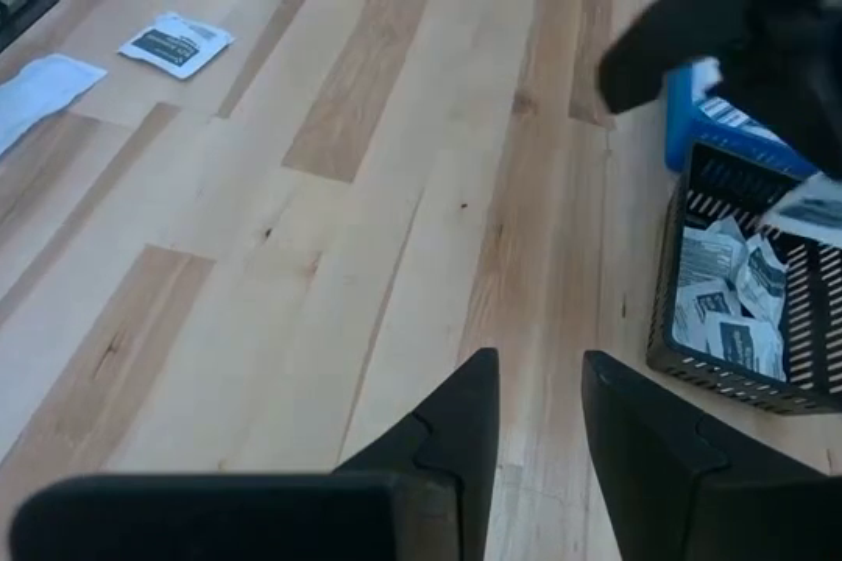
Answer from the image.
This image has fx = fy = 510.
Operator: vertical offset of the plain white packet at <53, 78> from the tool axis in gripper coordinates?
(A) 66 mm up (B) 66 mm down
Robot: (A)
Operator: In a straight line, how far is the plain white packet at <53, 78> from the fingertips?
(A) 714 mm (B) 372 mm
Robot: (B)
